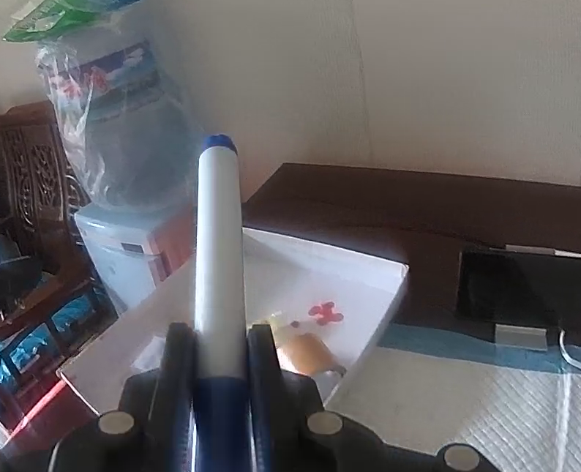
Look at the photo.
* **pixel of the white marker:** 219,264
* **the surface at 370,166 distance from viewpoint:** 81.0cm
